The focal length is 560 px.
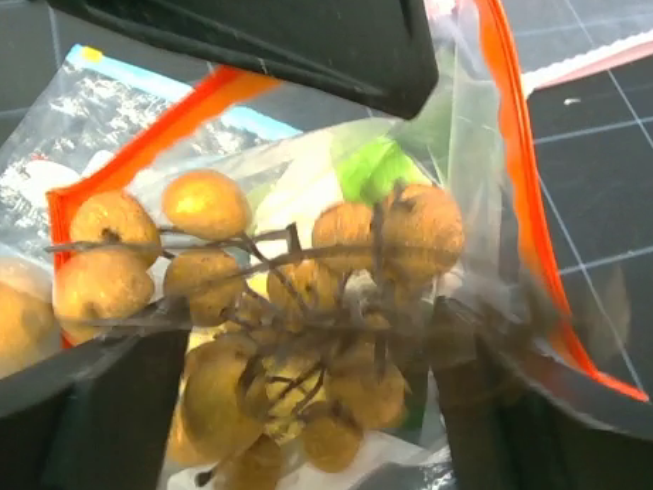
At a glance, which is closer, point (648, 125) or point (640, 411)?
point (640, 411)

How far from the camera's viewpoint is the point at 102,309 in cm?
11.7

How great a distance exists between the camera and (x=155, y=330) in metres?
0.116

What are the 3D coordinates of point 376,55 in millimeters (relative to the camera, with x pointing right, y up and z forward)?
(10, 39, 116)

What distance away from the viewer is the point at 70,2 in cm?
8.2

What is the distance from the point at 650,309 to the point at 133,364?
38.4 cm

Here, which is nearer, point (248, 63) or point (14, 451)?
point (14, 451)

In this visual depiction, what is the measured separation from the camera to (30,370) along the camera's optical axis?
0.298ft

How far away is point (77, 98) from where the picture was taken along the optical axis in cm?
39.3

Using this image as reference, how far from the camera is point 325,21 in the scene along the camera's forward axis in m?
0.108

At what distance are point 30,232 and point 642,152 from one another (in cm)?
45.1

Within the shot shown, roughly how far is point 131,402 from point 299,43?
75 millimetres

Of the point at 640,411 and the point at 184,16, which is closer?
the point at 640,411

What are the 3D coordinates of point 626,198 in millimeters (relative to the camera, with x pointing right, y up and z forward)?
(226, 35, 418)

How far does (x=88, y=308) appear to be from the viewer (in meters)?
0.116

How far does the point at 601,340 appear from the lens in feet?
1.216

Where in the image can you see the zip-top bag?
(485, 191)

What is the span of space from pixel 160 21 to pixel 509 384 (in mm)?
84
